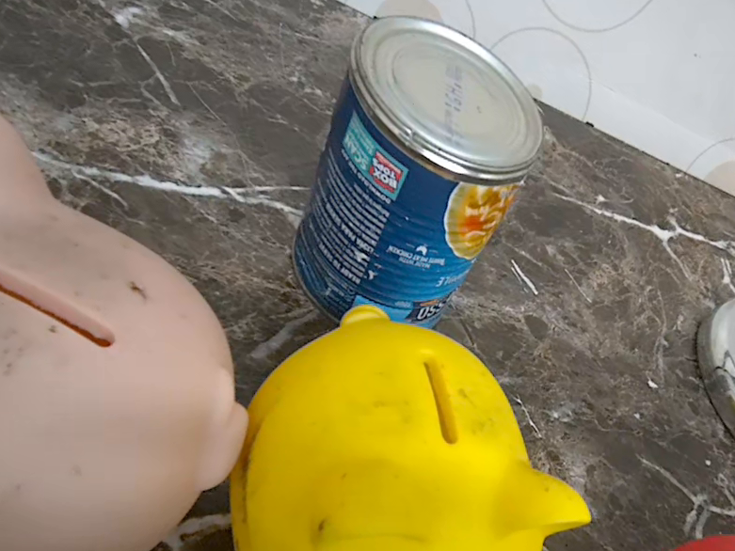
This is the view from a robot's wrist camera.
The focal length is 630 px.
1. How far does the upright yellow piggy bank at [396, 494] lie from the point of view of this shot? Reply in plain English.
Estimated at 16.4 centimetres.
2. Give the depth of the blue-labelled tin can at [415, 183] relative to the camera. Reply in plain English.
About 25.4 centimetres from the camera.
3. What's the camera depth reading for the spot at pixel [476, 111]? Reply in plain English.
Maybe 27.2 centimetres.
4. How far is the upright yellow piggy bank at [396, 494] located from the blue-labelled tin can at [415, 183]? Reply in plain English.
roughly 12.6 centimetres
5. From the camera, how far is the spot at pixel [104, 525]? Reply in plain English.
It's 17.8 centimetres away.
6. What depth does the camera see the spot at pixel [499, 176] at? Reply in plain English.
The depth is 25.1 centimetres.
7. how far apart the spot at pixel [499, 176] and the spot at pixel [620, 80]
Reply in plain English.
~36.1 centimetres
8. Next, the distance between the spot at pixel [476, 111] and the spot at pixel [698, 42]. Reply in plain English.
It comes to 35.5 centimetres.
